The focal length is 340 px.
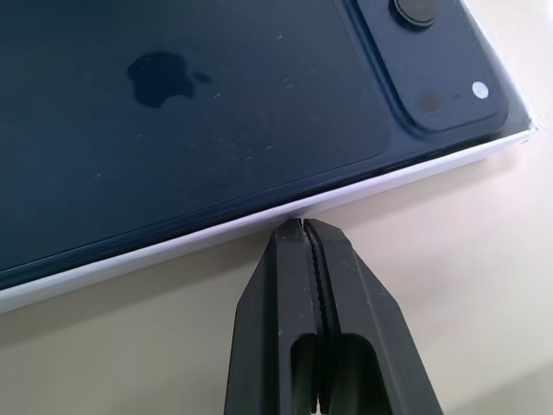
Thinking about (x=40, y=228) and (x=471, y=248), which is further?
(x=471, y=248)

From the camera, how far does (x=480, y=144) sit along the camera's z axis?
0.106 metres

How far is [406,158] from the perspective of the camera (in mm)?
97

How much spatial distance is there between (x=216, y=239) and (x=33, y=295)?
4.3 cm

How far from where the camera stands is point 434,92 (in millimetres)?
103

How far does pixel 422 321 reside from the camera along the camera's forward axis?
0.101 metres

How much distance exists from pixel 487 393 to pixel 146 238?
0.105 metres

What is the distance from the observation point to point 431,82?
0.341 ft

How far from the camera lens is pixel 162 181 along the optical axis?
0.081 metres

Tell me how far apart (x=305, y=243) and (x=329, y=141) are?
0.099 feet

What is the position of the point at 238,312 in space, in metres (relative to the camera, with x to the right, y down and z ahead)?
(-0.006, 0.020, 0.066)

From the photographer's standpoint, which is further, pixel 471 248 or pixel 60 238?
pixel 471 248

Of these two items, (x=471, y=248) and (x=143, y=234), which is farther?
(x=471, y=248)

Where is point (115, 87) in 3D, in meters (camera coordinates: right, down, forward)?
(-0.039, -0.030, 0.084)

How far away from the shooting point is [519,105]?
0.114 meters

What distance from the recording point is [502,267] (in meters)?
0.113

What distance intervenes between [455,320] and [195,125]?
0.312ft

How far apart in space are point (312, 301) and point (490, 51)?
109 millimetres

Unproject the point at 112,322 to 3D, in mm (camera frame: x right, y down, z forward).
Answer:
(-40, 29, 85)

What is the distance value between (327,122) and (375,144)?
1.5 cm

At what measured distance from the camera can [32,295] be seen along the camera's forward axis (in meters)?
0.075
